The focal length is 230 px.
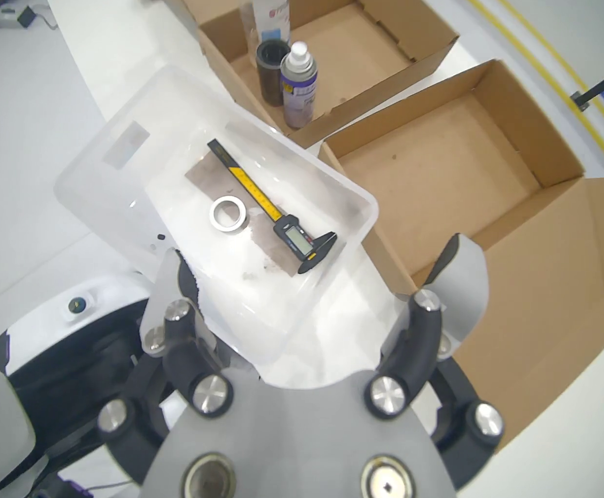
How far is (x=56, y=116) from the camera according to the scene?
958 millimetres

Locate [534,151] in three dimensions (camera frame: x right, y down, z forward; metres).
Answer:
(0.362, -0.151, 0.331)

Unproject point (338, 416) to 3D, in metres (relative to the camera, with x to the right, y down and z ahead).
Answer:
(0.009, 0.040, 0.056)

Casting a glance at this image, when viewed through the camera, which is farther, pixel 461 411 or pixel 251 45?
pixel 251 45

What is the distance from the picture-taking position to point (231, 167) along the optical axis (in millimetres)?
327

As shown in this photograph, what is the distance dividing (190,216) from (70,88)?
1342 millimetres

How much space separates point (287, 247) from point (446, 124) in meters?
0.324

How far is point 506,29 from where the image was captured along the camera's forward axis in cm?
139.7

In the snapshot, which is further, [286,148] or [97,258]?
[97,258]

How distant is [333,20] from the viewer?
1.232ft

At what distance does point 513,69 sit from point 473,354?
6.883 ft

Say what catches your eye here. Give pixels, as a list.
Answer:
- white ring (228, 215)

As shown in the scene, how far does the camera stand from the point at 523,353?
0.983 ft

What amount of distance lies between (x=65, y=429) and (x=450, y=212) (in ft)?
3.331

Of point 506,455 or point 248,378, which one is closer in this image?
point 248,378

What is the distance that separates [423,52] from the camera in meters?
0.344

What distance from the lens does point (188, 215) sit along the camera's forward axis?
32.4 cm

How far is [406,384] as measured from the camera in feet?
0.208
